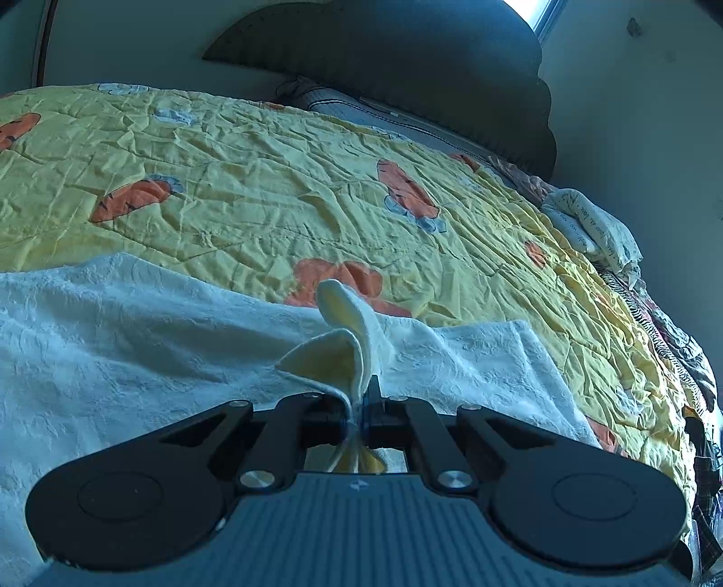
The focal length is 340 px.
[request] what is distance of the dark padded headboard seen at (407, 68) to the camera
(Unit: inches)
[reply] Approximately 46.4 in.
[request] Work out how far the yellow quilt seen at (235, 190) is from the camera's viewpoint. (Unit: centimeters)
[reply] Close to 29.5 cm.
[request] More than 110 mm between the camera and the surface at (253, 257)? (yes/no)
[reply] yes
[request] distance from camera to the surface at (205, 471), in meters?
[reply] About 0.060 m.
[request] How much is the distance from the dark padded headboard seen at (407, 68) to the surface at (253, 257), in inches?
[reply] approx 54.4 in
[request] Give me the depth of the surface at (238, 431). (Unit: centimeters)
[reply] It's about 7.8 cm away.
